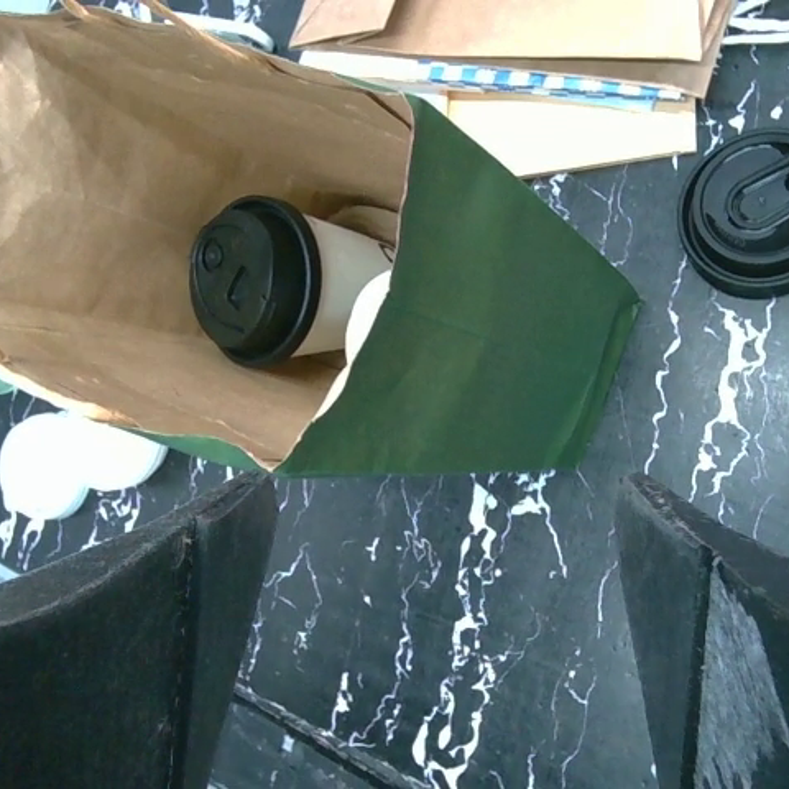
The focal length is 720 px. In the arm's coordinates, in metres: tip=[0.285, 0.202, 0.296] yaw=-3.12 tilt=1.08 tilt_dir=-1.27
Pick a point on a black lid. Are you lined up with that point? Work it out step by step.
Black lid: at (768, 204)
Going straight down, the gripper lands at: (682, 496)
Gap right in the image ≈ 0.056 m
Gap up in the image ≈ 0.149 m
Image right, in the arm's axes = (cos(yaw), sin(yaw)) = (cos(-3.12), sin(-3.12)) = (-1.000, -0.022)
Image up, in the arm's axes = (-sin(yaw), cos(yaw)) = (0.022, -1.000)
Move = gap right × image right + gap up × image up = 0.056 × (-1.000, -0.022) + 0.149 × (0.022, -1.000) = (-0.053, -0.150) m
Goal = tip + move = (0.285, 0.202) + (-0.053, -0.150) = (0.232, 0.052) m
Length of the move = √((-0.053)² + (-0.150)²) = 0.159 m
Lined up (within 0.02 m)? 0.159 ≥ 0.02, so no
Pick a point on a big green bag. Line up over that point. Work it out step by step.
Big green bag: at (114, 124)
Going straight down, the gripper lands at: (682, 496)
Gap right in the image ≈ -0.209 m
Gap up in the image ≈ 0.169 m
Image right, in the arm's axes = (cos(yaw), sin(yaw)) = (cos(-3.12), sin(-3.12)) = (-1.000, -0.022)
Image up, in the arm's axes = (-sin(yaw), cos(yaw)) = (0.022, -1.000)
Move = gap right × image right + gap up × image up = -0.209 × (-1.000, -0.022) + 0.169 × (0.022, -1.000) = (0.213, -0.164) m
Goal = tip + move = (0.285, 0.202) + (0.213, -0.164) = (0.498, 0.038) m
Length of the move = √(0.213² + (-0.164)²) = 0.269 m
Lined up to begin with (within 0.02 m)? 0.269 ≥ 0.02, so no
